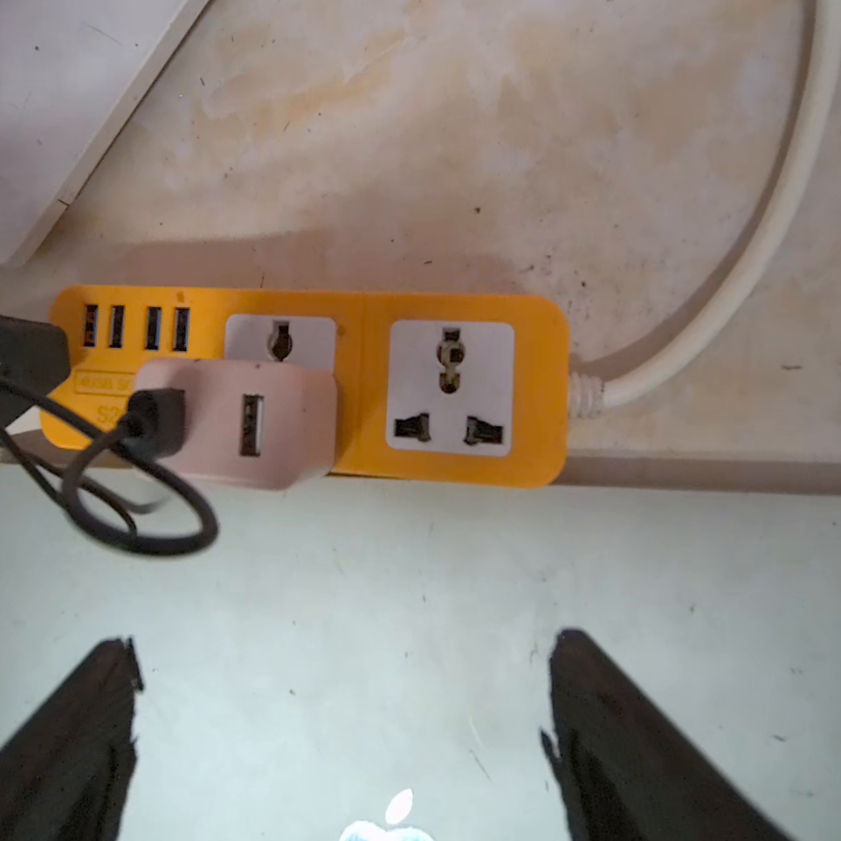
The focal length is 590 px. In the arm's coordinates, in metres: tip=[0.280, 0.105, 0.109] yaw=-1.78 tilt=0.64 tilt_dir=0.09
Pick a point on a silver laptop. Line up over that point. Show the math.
Silver laptop: at (489, 563)
Where the gripper would land: (397, 578)
Offset right in the image ~ 0.027 m
Offset up in the image ~ 0.005 m
Image right, in the arm's axes = (cos(yaw), sin(yaw)) = (cos(-1.78), sin(-1.78)) = (-0.208, -0.978)
Image up, in the arm's axes = (-sin(yaw), cos(yaw)) = (0.978, -0.208)
Move = offset right * image right + offset up * image up = 0.027 * (-0.208, -0.978) + 0.005 * (0.978, -0.208) = (-0.001, -0.027) m
Goal = tip + move = (0.280, 0.105) + (-0.001, -0.027) = (0.279, 0.078) m
Distance to move = sqrt((-0.001)**2 + (-0.027)**2) = 0.027 m
Lined up already (within 0.02 m)? 0.027 >= 0.02, so no
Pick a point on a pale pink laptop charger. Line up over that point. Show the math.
Pale pink laptop charger: at (245, 422)
Where the gripper would land: (397, 578)
Offset right in the image ~ -0.025 m
Offset up in the image ~ 0.041 m
Image right, in the arm's axes = (cos(yaw), sin(yaw)) = (cos(-1.78), sin(-1.78)) = (-0.208, -0.978)
Image up, in the arm's axes = (-sin(yaw), cos(yaw)) = (0.978, -0.208)
Move = offset right * image right + offset up * image up = -0.025 * (-0.208, -0.978) + 0.041 * (0.978, -0.208) = (0.045, 0.016) m
Goal = tip + move = (0.280, 0.105) + (0.045, 0.016) = (0.325, 0.121) m
Distance to move = sqrt(0.045**2 + 0.016**2) = 0.048 m
Lined up already (within 0.02 m)? 0.048 >= 0.02, so no
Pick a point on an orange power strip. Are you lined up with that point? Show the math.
Orange power strip: at (540, 382)
Where the gripper would land: (397, 578)
Offset right in the image ~ 0.041 m
Offset up in the image ~ 0.053 m
Image right, in the arm's axes = (cos(yaw), sin(yaw)) = (cos(-1.78), sin(-1.78)) = (-0.208, -0.978)
Image up, in the arm's axes = (-sin(yaw), cos(yaw)) = (0.978, -0.208)
Move = offset right * image right + offset up * image up = 0.041 * (-0.208, -0.978) + 0.053 * (0.978, -0.208) = (0.043, -0.051) m
Goal = tip + move = (0.280, 0.105) + (0.043, -0.051) = (0.323, 0.054) m
Distance to move = sqrt(0.043**2 + (-0.051)**2) = 0.067 m
Lined up (within 0.02 m)? 0.067 >= 0.02, so no
